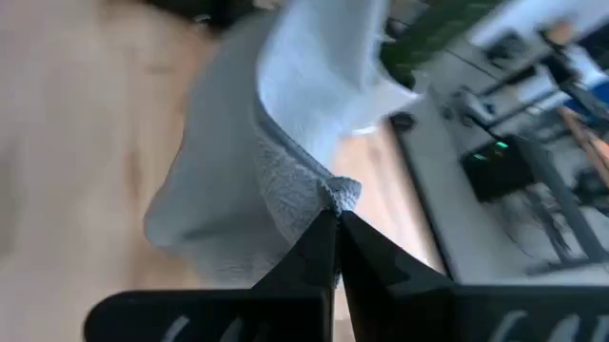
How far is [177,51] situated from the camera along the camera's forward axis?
0.440 m

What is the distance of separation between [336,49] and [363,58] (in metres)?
0.017

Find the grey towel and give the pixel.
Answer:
[335, 194]

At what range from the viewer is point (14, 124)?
0.288 meters

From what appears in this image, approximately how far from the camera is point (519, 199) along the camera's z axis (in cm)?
296.3

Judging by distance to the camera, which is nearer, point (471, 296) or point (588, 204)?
point (471, 296)

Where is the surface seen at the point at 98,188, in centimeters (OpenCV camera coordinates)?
(-20.9, 1.7, 30.5)

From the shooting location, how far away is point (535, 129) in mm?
2824

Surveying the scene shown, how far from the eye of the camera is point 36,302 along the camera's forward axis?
0.799ft

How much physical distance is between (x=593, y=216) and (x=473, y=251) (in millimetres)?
1171

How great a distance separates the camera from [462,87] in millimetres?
3909

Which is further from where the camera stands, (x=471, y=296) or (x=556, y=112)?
(x=556, y=112)

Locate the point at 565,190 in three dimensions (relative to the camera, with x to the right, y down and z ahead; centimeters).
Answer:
(210.1, 15.2, 249.1)

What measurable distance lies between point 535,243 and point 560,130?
3.420 feet

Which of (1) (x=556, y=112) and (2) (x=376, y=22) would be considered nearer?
(2) (x=376, y=22)

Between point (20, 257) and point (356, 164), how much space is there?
0.461 meters

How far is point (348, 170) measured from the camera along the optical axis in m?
0.547

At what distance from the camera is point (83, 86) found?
1.117 ft
